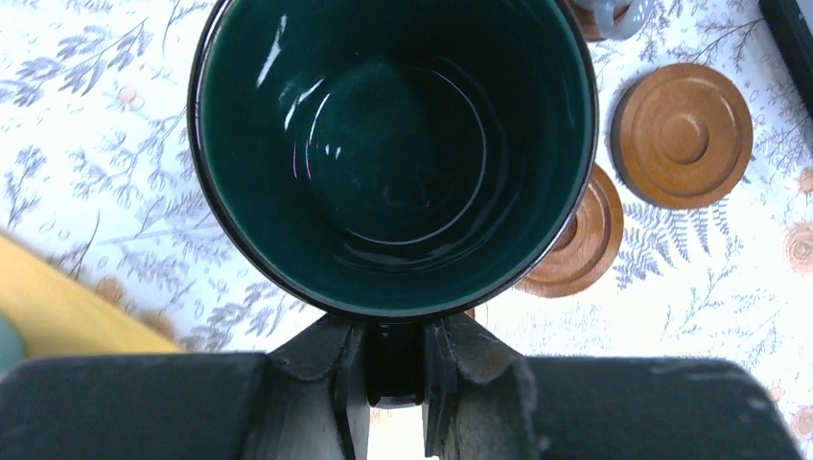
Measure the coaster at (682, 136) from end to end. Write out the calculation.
True size ≈ 10.8 cm
Edge pixels: (681, 63), (681, 208)
Apparent size = 208 - 63 = 145 px
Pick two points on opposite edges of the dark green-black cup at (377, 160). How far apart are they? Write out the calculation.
True size ≈ 9.2 cm
Edge pixels: (195, 160), (592, 160)
Apparent size = 592 - 195 = 397 px
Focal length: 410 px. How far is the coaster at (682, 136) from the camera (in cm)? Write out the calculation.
Depth = focal length · true size / apparent size = 410 · 10.8 / 145 = 30.5 cm
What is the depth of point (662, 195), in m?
0.30
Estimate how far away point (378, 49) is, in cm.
12.4
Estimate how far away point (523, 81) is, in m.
0.11
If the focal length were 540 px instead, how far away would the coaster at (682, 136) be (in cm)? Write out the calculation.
Depth = focal length · true size / apparent size = 540 · 10.8 / 145 = 40.2 cm
